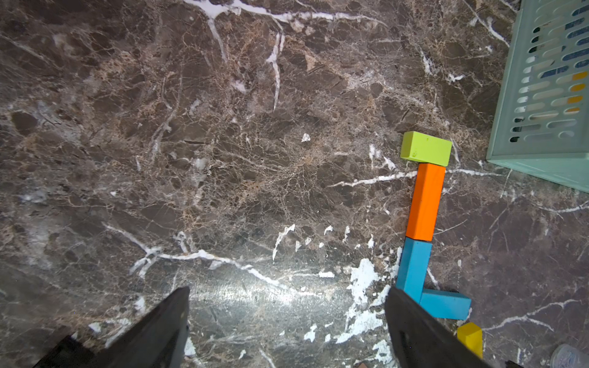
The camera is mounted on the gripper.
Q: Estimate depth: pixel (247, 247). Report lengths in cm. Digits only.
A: 22
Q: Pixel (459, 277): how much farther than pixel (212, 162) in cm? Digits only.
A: 10
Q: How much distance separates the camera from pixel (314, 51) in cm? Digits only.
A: 22
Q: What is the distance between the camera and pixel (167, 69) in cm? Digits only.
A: 19
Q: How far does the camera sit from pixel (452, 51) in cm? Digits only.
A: 26
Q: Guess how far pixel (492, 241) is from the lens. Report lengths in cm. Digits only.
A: 31
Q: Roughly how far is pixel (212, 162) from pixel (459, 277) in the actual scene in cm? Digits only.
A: 37
